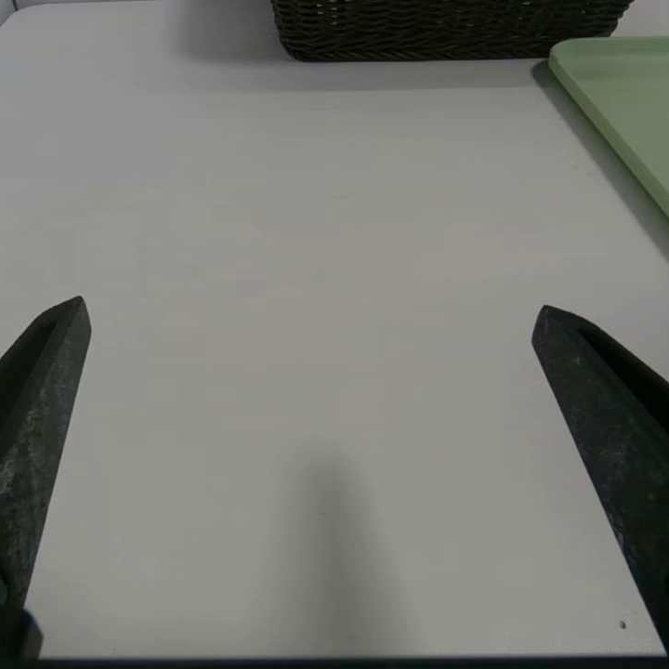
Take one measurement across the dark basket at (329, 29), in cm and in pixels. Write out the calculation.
True span ≈ 23.1 cm
Edge pixels: (278, 30), (612, 30)
Apparent span = 612 - 278 = 334 px
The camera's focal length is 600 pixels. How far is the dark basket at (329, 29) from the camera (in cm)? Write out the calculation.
Distance = focal length * true span / apparent span = 600 * 23.1 / 334 = 41.5 cm
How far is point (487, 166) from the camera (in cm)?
33.1
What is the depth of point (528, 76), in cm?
40.7
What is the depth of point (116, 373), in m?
0.238
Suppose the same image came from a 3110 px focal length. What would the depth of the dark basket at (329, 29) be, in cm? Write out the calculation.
Distance = focal length * true span / apparent span = 3110 * 23.1 / 334 = 215.1 cm
